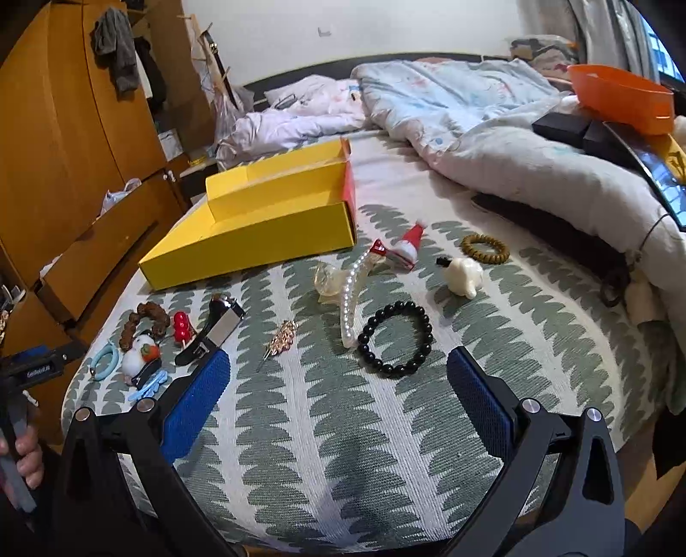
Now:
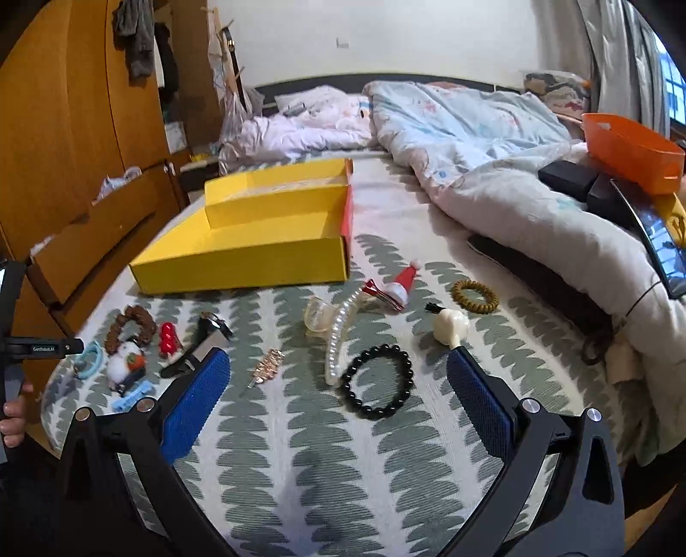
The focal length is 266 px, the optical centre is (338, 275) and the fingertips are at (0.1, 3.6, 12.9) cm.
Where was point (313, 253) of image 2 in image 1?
[318, 221]
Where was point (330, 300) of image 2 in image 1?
[339, 266]
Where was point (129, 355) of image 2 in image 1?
[143, 347]
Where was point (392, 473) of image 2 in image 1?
[420, 433]
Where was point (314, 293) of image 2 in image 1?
[323, 261]
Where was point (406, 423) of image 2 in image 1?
[430, 379]
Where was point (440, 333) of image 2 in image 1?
[455, 285]
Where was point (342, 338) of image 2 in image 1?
[355, 300]
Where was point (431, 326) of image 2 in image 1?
[445, 279]
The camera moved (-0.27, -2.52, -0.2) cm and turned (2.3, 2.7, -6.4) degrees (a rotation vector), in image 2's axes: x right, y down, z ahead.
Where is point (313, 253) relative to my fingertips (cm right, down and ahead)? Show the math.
Match in image 1: (318, 221)
Lens distortion: small
Corrected for the turn = (318, 221) rotated by (-2.3, -2.7, 6.4) degrees = (311, 229)
Parallax in y = 229 - 253 = -24 px
Pixels from centre = 229 - 275 = -46 px
Depth = (focal length × move down - pixels from centre × move ahead) / parallax = (266 × (-2.52) - (-46) × (-0.2)) / (-24) = (-670.32 - 9.2) / (-24) = -679.52 / (-24) = 28.3 cm
Right of the camera = (x - centre x) × depth / focal length = (313 - 338) × 28.3 / 266 = -2.7 cm
Down from the camera = (y - centre y) × depth / focal length = (253 - 275) × 28.3 / 266 = -2.3 cm
From the fingertips = (right, down, depth) - fingertips = (-2.7, -2.3, 28.3) - (0.1, 3.6, 12.9) = (-2.8, -5.9, 15.4) cm
Would the fingertips close on that exact spot? no
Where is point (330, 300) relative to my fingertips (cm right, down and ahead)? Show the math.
Match in image 1: (339, 266)
Lens distortion: small
Corrected for the turn = (339, 266) rotated by (-2.3, -2.7, 6.4) degrees = (327, 276)
Parallax in y = 276 - 300 = -24 px
Pixels from centre = 276 - 275 = 1 px
Depth = (focal length × move down - pixels from centre × move ahead) / parallax = (266 × (-2.52) - 1 × (-0.2)) / (-24) = (-670.32 - (-0.2)) / (-24) = -670.12 / (-24) = 27.9 cm
Right of the camera = (x - centre x) × depth / focal length = (330 - 338) × 27.9 / 266 = -0.8 cm
Down from the camera = (y - centre y) × depth / focal length = (300 - 275) × 27.9 / 266 = 2.6 cm
From the fingertips = (right, down, depth) - fingertips = (-0.8, 2.6, 27.9) - (0.1, 3.6, 12.9) = (-0.9, -1.0, 15.0) cm
Would the fingertips close on that exact spot? no
